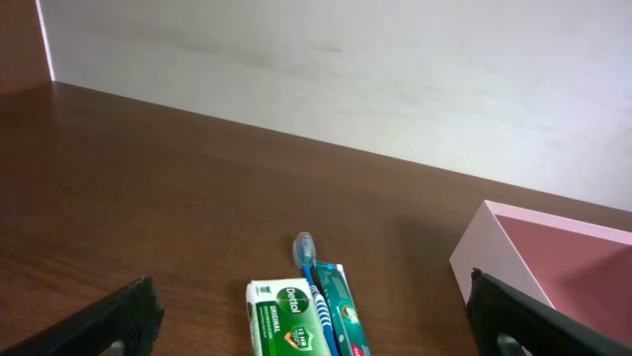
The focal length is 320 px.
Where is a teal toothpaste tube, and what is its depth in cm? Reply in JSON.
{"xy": [348, 327], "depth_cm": 26.6}
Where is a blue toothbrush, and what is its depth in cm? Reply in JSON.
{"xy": [303, 243], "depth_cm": 33.7}
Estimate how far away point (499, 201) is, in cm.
56.8
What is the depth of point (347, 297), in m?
0.297
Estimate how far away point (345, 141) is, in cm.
62.8
